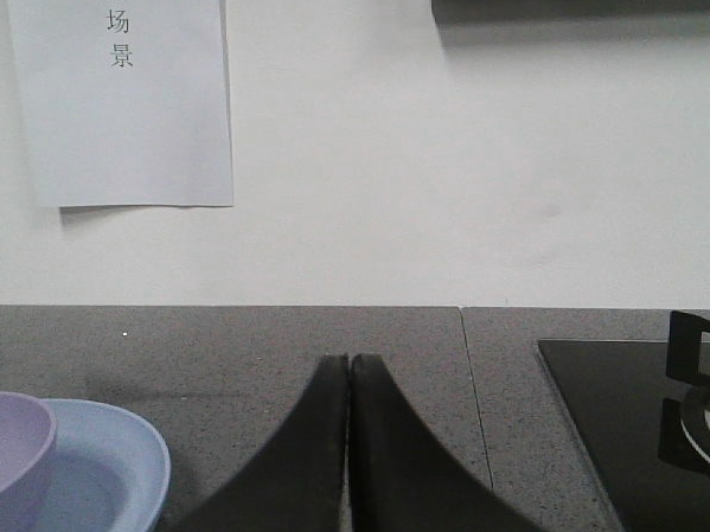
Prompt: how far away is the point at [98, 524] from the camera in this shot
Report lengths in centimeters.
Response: Approximately 30.9 centimeters.

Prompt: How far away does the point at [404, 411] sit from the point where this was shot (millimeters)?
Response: Approximately 93 millimeters.

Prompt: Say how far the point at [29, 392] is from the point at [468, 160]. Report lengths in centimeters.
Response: Approximately 45.0 centimeters.

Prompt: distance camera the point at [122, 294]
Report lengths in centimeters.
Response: Approximately 68.4 centimeters.

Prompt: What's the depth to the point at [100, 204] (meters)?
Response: Approximately 0.653 meters.

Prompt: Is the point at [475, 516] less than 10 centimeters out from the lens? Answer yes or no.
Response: Yes.

